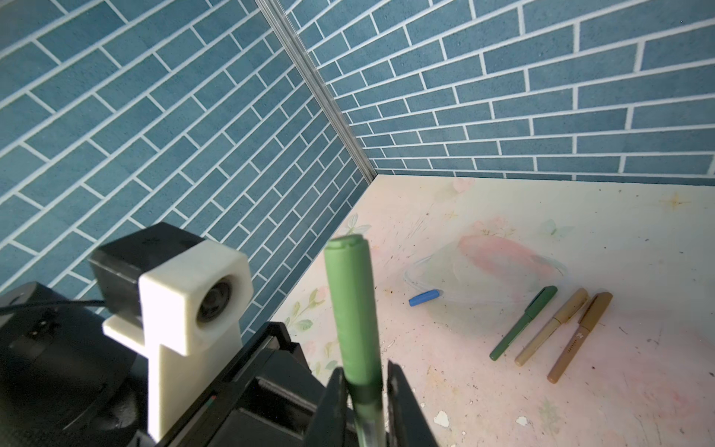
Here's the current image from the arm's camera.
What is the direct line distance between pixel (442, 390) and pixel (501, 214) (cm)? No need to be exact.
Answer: About 33 cm.
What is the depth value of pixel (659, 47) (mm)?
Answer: Its depth is about 302 mm.
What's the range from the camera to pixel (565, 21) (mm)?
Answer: The camera is 332 mm from pixel (565, 21).
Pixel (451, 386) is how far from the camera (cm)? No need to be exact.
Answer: Depth: 38 cm.
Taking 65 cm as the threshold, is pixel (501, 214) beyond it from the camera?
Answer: nope
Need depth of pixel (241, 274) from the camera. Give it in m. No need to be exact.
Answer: About 0.10 m.
